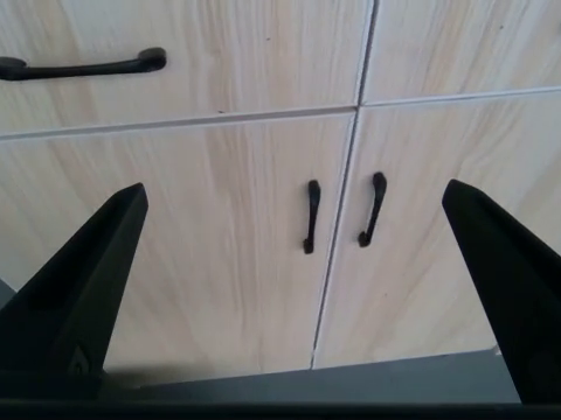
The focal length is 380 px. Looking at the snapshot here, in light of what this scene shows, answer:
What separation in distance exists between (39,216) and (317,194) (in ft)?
1.095

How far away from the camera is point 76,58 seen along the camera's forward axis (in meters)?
0.292

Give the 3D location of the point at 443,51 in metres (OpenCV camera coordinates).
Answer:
(0.149, -0.145, 0.349)

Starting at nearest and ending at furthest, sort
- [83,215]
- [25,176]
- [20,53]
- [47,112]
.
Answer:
[20,53] → [47,112] → [25,176] → [83,215]

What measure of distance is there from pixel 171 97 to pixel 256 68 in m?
0.080

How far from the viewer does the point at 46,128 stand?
342 millimetres

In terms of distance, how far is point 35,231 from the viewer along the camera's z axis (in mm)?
466

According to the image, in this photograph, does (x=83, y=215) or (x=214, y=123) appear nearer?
(x=214, y=123)

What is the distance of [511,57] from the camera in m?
0.359

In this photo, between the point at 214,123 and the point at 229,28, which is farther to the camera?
the point at 214,123

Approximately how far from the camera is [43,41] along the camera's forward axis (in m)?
0.277

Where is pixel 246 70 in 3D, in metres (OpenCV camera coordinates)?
(-0.030, -0.121, 0.327)

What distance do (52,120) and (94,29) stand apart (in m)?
0.105

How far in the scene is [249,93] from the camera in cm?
34.6

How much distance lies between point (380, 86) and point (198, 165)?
0.203 metres

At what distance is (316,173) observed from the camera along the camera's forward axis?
44.7 centimetres

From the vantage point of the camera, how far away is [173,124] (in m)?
0.360

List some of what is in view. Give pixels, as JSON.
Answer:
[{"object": "cabinet doors", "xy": [340, 222]}]
